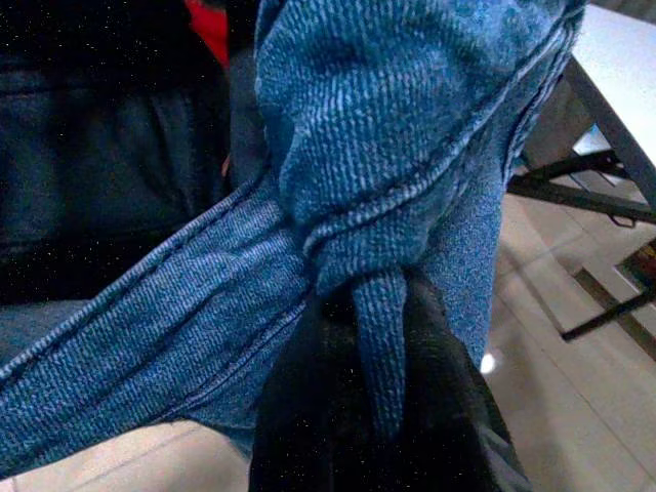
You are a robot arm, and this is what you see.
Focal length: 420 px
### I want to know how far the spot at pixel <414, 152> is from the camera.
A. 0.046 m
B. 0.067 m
B

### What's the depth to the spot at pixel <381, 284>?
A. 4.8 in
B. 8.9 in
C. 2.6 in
C

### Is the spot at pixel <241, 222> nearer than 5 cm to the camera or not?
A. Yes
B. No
B

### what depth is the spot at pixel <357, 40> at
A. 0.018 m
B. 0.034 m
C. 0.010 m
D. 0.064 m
D

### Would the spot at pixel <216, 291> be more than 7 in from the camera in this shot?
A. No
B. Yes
A

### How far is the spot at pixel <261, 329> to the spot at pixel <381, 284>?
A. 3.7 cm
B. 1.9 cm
A

